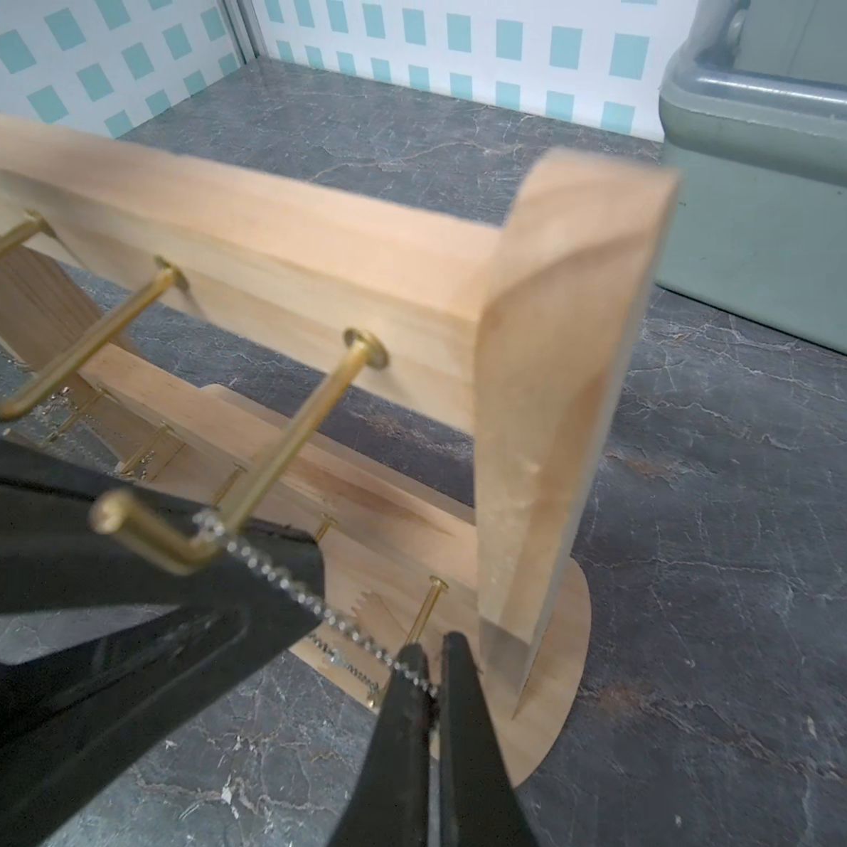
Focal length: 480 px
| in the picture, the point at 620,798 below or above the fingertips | below |
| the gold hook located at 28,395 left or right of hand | left |
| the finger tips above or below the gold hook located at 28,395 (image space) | below |
